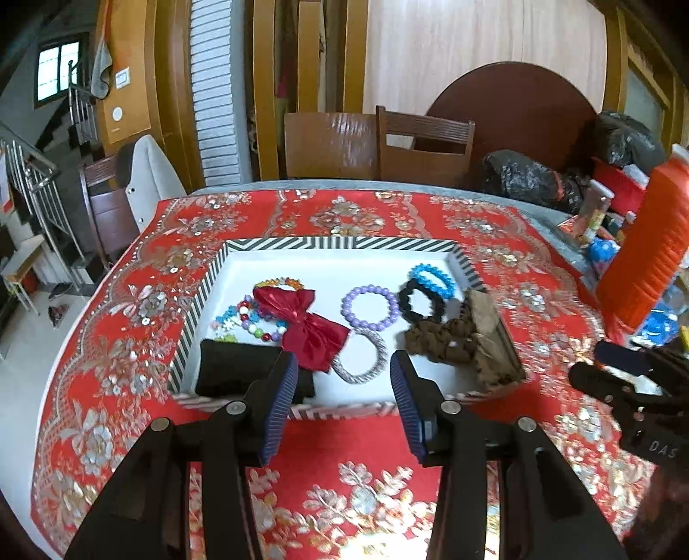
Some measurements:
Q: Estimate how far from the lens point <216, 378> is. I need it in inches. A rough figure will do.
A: 8 inches
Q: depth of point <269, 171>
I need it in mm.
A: 1036 millimetres
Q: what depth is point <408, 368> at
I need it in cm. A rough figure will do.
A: 10 centimetres
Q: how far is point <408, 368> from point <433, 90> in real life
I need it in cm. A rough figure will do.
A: 123 centimetres
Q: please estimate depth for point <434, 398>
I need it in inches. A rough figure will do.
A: 3 inches
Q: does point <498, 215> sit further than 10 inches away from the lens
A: yes
